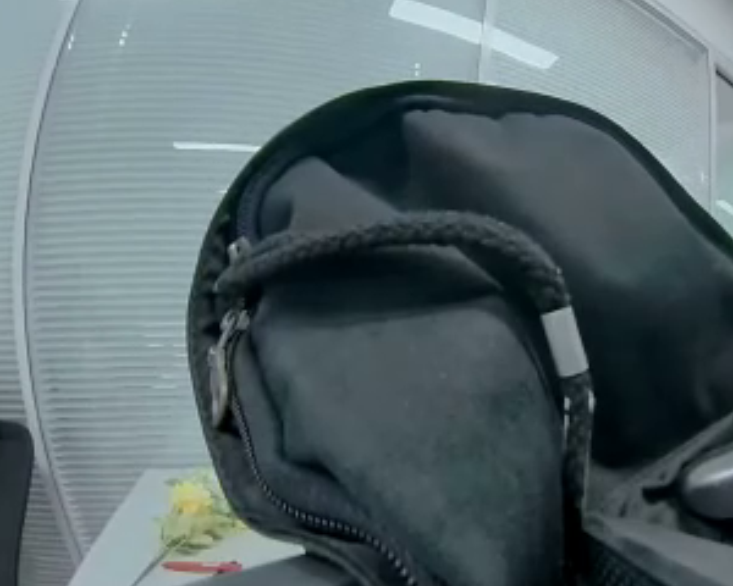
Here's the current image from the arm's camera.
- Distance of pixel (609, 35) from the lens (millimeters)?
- 1022 mm
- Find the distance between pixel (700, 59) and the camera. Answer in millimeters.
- 1082 mm
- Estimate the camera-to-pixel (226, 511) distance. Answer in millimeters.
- 599 mm
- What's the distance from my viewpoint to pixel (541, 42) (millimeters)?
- 985 mm
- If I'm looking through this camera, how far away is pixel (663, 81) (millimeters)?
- 1047 mm
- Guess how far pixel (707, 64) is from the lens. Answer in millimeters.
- 1076 mm
